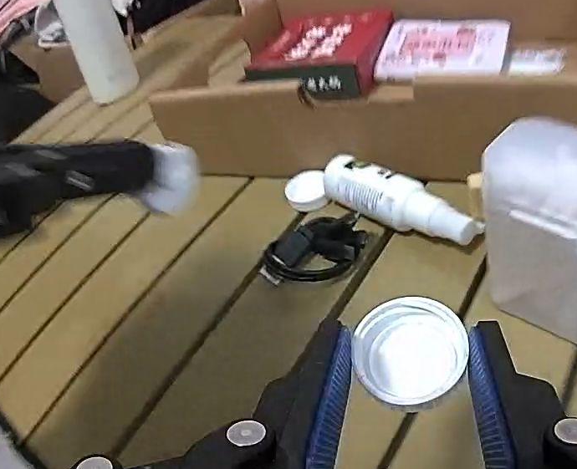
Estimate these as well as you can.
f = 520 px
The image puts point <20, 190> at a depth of 12.6 cm.
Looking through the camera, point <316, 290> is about 26.7 cm away.
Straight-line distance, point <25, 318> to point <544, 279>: 31.9 cm.
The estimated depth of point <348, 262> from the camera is 26.6 cm.
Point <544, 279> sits 18.0 cm from the camera.
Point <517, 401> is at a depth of 8.5 cm.
